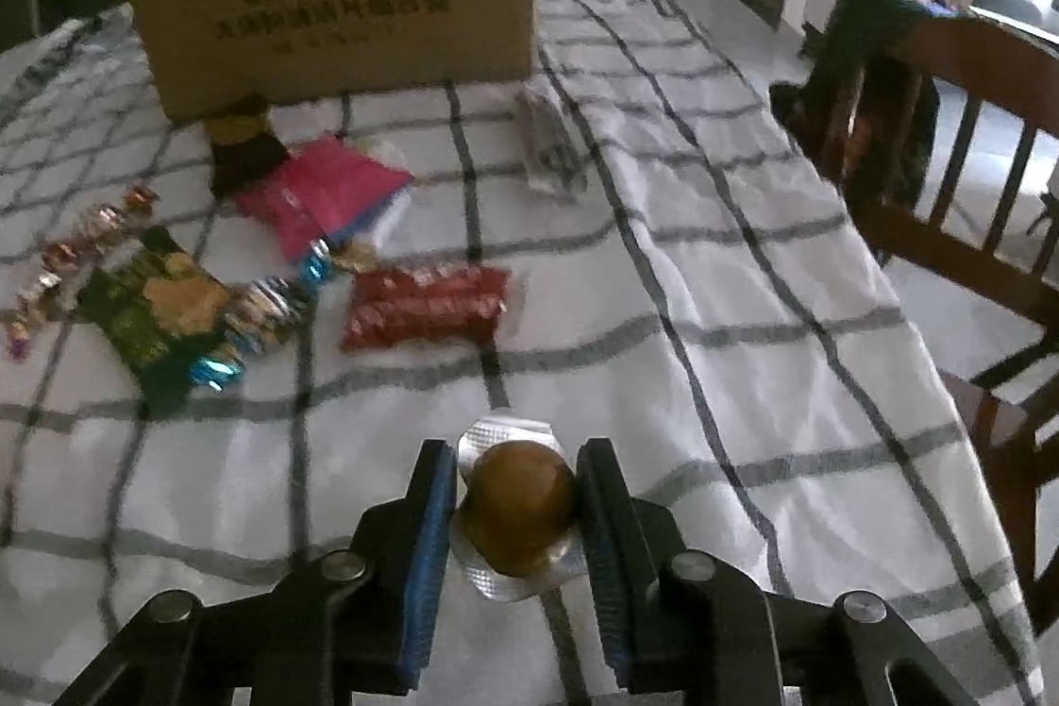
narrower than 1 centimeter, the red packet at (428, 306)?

no

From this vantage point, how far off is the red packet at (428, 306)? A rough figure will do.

17 centimeters

